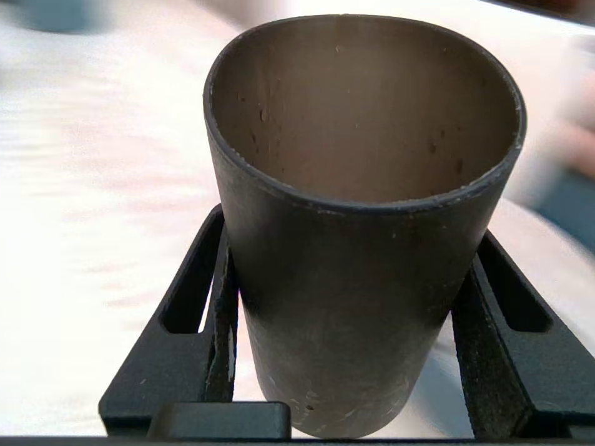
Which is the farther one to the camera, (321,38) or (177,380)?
(321,38)

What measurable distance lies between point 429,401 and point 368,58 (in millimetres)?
241

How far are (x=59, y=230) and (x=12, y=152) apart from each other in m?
0.13

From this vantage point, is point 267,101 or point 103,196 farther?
point 103,196

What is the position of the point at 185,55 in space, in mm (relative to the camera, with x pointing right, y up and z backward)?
(-179, 269, -656)

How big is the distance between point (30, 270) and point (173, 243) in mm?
106

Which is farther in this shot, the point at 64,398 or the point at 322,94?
the point at 64,398

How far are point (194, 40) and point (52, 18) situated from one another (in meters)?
0.21

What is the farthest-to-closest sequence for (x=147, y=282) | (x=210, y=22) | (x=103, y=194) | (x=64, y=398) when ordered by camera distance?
(x=210, y=22) > (x=103, y=194) > (x=147, y=282) > (x=64, y=398)

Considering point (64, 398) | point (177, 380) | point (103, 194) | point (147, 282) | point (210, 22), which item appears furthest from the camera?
point (210, 22)

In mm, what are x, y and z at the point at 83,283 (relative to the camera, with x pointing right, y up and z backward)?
(-161, -45, -305)

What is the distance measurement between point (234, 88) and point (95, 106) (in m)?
0.46

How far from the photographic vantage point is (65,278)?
0.31 m

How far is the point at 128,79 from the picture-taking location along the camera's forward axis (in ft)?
1.83

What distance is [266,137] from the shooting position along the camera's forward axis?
128 millimetres

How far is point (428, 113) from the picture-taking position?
121 millimetres

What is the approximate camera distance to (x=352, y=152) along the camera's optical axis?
0.14 m

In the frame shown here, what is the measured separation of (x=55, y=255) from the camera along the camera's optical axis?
32.0 cm

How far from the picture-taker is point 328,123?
0.14m

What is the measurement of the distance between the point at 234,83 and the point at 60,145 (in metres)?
0.39

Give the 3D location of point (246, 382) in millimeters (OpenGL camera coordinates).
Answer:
(-34, -107, -273)

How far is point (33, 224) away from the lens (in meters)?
0.34

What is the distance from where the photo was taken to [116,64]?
0.58m
